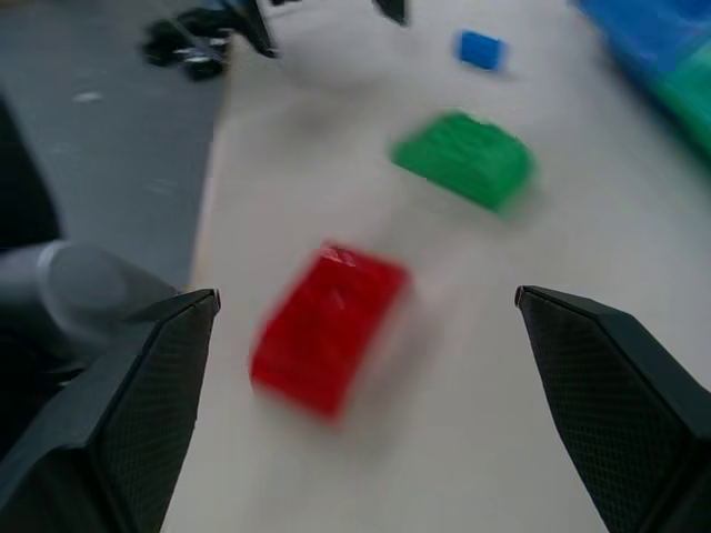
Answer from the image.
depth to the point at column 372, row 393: 14.4 centimeters.
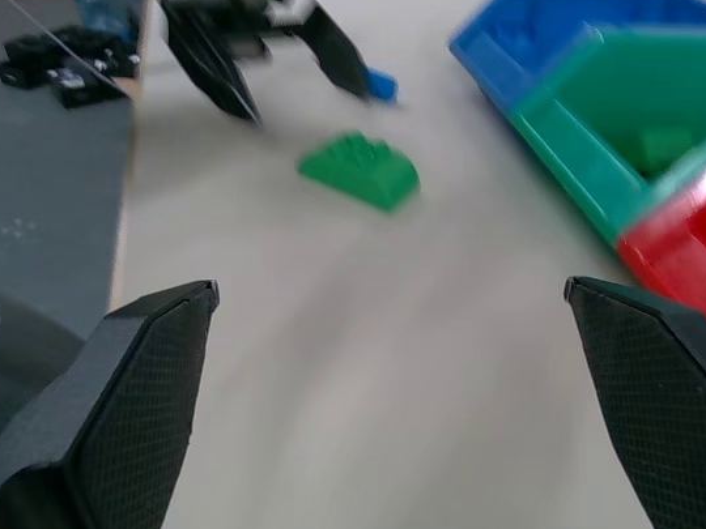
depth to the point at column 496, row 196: 27.8 centimeters.
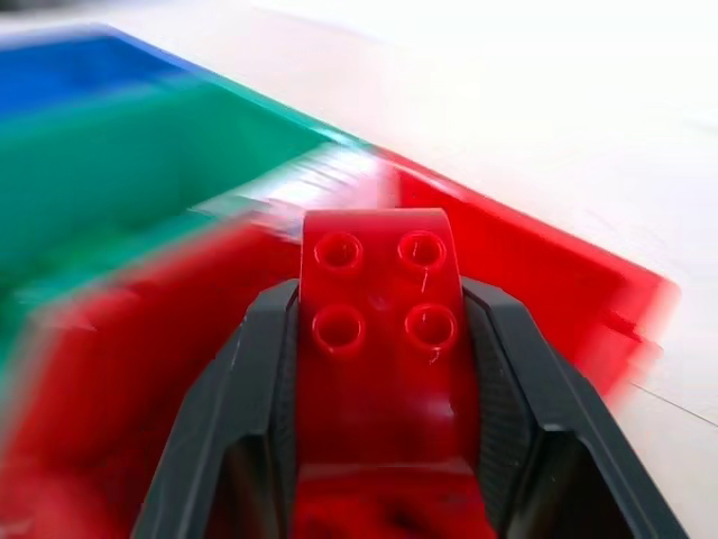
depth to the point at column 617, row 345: 12.1 centimeters.
